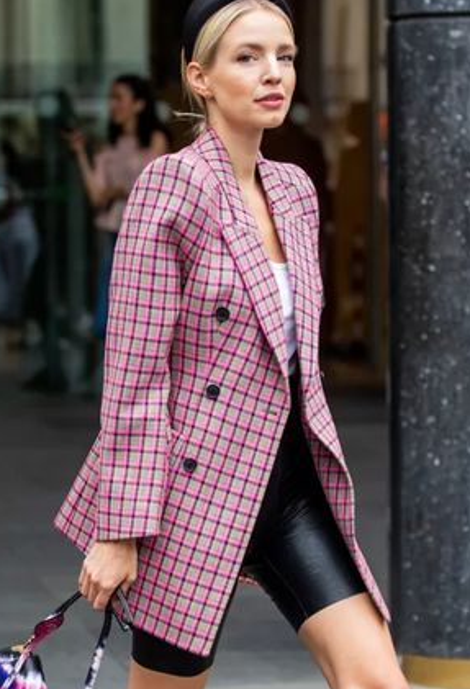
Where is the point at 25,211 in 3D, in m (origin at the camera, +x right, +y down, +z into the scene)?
(-1.25, -0.79, 15.62)

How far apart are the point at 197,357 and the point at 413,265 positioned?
2.83 metres

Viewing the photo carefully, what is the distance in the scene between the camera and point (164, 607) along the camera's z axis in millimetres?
4522

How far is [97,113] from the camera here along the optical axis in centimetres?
1562

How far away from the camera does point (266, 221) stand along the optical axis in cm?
465

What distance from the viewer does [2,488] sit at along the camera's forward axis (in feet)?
38.4

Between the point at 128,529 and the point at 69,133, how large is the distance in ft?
36.3

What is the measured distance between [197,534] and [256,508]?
111 mm

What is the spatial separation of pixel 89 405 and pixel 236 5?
11.0 meters

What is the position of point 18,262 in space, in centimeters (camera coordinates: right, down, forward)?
(-129, -49, 1564)

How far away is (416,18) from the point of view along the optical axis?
288 inches

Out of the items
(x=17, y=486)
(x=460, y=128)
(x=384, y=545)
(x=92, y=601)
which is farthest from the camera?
(x=17, y=486)

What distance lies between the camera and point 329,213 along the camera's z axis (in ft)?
54.7

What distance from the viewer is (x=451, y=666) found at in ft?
24.1

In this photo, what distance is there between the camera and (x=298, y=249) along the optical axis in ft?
15.2

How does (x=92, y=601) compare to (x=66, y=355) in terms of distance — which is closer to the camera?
(x=92, y=601)

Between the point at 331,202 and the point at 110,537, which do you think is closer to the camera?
the point at 110,537

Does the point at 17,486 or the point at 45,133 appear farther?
the point at 45,133

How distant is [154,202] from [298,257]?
0.30 meters

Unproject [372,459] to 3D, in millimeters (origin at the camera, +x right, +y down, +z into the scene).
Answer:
(663, 552, 12590)

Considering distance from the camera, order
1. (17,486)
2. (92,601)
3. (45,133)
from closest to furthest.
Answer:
(92,601)
(17,486)
(45,133)

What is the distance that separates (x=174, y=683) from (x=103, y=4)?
1139 cm

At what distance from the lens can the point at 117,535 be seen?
4440 mm
